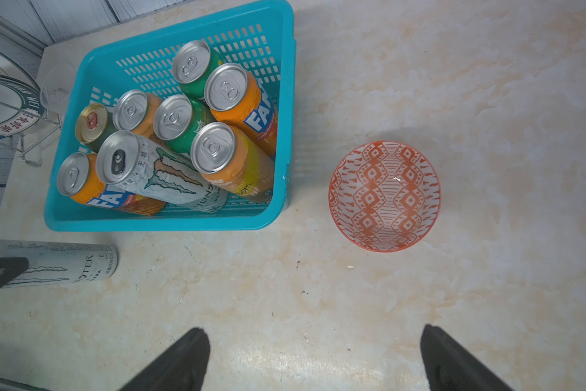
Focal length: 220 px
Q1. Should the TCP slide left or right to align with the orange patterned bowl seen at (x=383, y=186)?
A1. Right

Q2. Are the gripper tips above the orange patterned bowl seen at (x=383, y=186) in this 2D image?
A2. No

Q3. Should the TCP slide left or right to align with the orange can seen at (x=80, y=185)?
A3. Left

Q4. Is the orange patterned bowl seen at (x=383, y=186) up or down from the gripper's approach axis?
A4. Down

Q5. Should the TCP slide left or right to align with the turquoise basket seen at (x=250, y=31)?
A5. Left

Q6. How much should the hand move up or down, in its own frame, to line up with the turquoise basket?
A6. Up by 143 millimeters

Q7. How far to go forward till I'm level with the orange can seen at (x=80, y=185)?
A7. About 187 millimeters

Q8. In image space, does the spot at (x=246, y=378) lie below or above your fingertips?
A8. Below

